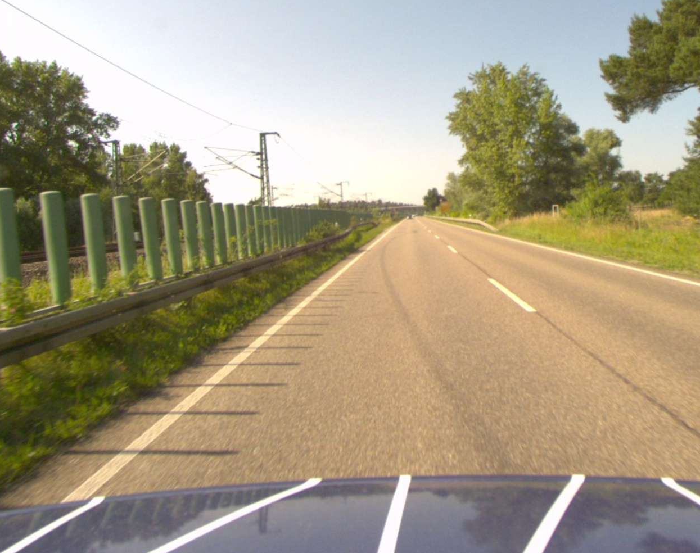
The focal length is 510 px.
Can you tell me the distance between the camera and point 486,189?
72.1 metres

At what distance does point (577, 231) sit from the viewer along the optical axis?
25.4 meters

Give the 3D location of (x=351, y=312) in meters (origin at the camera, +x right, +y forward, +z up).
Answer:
(0.08, 9.09, -0.60)

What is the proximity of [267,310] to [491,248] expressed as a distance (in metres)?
14.6

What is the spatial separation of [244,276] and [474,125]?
6121cm

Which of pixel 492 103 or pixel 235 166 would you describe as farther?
pixel 492 103

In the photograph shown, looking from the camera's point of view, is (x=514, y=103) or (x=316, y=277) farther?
(x=514, y=103)

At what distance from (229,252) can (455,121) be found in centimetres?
6020

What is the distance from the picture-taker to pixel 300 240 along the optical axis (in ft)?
57.9

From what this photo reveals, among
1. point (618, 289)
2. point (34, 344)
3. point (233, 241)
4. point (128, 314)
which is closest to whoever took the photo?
point (34, 344)

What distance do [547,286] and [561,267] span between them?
3725mm

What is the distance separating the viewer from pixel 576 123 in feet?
211

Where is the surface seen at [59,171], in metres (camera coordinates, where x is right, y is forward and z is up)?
(-36.56, 69.07, 13.81)

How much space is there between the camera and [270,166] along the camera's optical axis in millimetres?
45640

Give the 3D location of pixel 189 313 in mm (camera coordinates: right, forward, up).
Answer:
(-2481, 8596, -555)

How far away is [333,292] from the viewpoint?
1140cm

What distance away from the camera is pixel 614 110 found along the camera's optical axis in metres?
22.5

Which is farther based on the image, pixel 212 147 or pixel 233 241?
pixel 212 147

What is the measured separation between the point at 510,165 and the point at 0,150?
5852cm

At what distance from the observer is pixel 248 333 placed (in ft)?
25.9

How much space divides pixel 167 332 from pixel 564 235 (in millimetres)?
22996

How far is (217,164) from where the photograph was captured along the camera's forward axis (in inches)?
1777

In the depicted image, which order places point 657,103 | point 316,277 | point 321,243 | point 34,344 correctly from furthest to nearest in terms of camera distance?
point 657,103, point 321,243, point 316,277, point 34,344
